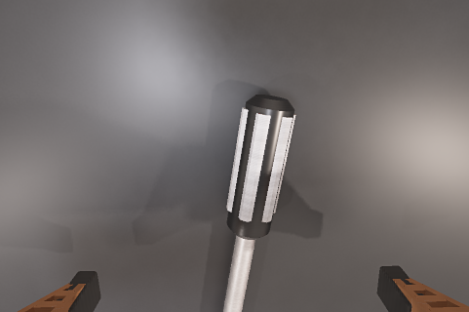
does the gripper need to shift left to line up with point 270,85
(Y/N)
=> N.
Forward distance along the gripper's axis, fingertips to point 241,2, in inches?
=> Approximately 0.7 inches.
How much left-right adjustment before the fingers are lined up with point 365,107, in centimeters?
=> Roughly 5.1 centimeters to the right for point 365,107.
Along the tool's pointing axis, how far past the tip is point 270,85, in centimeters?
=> About 2.0 centimeters, forward only.
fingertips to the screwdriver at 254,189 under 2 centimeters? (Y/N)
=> N.
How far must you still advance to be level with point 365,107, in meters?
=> Looks like 0.022 meters.
